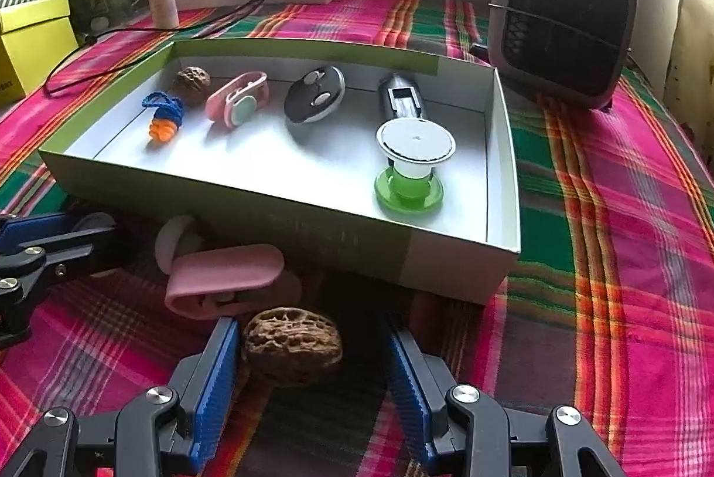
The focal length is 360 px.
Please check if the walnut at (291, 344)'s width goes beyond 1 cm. Yes
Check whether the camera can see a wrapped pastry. No
